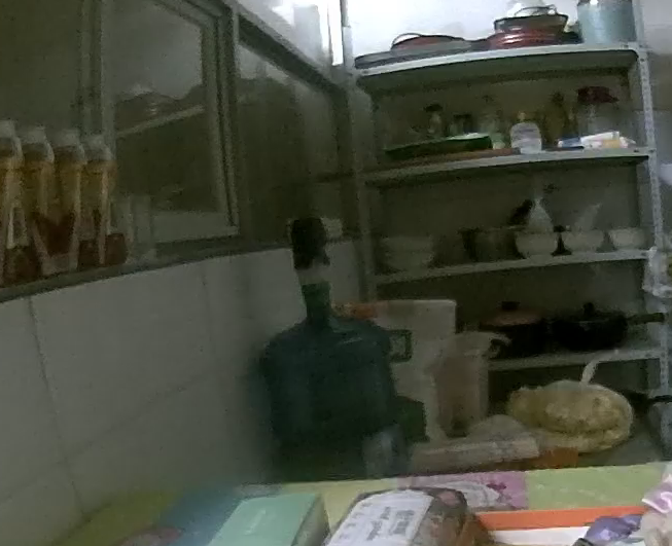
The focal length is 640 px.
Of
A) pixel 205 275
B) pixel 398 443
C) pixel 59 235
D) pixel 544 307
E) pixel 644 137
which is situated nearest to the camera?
pixel 59 235

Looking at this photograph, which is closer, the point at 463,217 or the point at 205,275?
the point at 205,275

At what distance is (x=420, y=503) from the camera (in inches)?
15.92

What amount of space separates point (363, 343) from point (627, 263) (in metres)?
1.412

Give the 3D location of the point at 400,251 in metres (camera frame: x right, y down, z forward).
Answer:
(0.219, -0.074, 2.177)

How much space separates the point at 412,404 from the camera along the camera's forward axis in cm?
143.4

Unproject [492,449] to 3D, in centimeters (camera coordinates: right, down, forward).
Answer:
(28.8, 32.7, 111.7)

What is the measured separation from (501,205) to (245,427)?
1464mm

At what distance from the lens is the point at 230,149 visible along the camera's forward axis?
4.840 ft

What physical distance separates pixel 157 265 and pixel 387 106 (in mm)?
1694

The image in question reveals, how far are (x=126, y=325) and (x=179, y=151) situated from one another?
53.9 centimetres

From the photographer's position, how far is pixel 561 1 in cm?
229.4

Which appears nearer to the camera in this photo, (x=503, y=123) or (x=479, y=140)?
(x=479, y=140)

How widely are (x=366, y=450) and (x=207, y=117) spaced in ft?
2.686

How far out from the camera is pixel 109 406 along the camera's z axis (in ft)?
2.545

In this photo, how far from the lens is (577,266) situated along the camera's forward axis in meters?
2.211

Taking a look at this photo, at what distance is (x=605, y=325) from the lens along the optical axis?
2020mm

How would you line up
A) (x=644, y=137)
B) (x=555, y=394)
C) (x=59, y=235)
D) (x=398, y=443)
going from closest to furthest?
(x=59, y=235), (x=398, y=443), (x=555, y=394), (x=644, y=137)

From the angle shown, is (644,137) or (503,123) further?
(503,123)

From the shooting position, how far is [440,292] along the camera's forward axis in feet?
7.514

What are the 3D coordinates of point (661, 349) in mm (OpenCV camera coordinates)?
(1098, 230, 1946)

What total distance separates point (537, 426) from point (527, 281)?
3.223 ft

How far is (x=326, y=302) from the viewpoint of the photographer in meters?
1.244
